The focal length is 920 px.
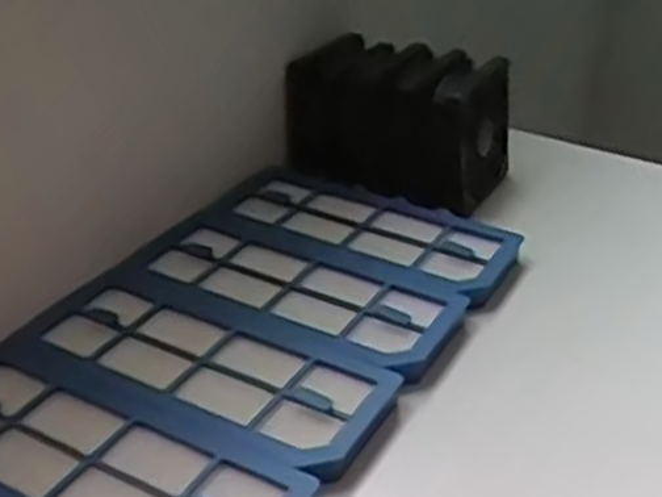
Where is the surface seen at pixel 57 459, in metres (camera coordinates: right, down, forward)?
(-0.133, 0.102, 0.446)

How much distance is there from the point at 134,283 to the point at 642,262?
53.2 centimetres

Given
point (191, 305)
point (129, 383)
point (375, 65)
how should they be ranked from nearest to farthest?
point (129, 383), point (191, 305), point (375, 65)

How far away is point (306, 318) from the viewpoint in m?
0.564

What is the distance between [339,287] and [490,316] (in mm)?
98

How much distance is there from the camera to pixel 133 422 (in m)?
0.466

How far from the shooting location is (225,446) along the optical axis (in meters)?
0.448

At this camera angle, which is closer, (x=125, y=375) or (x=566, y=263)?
(x=125, y=375)

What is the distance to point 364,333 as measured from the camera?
1.800 ft

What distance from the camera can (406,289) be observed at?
0.572 meters

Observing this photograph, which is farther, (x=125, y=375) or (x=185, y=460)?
(x=125, y=375)

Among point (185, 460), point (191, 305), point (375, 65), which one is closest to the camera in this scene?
point (185, 460)

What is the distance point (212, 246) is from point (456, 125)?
193 millimetres

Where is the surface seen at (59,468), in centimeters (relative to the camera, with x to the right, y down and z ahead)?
(-13.0, 10.5, 44.1)

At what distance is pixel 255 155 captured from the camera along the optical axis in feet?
2.350

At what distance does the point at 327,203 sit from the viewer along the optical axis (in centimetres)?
67.0

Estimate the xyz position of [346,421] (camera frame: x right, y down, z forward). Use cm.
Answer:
(0.8, 8.9, 47.2)

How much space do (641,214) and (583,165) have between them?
3.02 inches

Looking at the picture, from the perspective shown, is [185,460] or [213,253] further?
[213,253]

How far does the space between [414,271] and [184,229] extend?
0.159m

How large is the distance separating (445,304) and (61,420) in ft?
0.772

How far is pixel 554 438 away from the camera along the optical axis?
42.54 inches

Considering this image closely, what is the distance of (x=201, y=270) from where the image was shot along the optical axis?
1.941 feet
